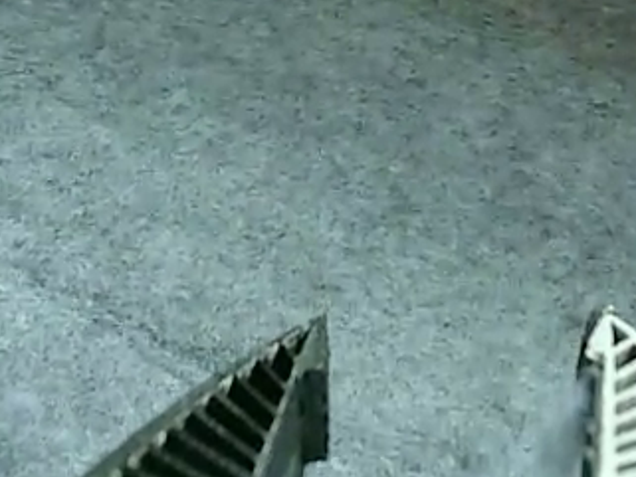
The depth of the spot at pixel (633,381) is 4 inches.
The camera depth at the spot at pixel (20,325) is 9 inches.
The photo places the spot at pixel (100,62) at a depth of 12 inches.
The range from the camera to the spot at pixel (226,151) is 11 inches.
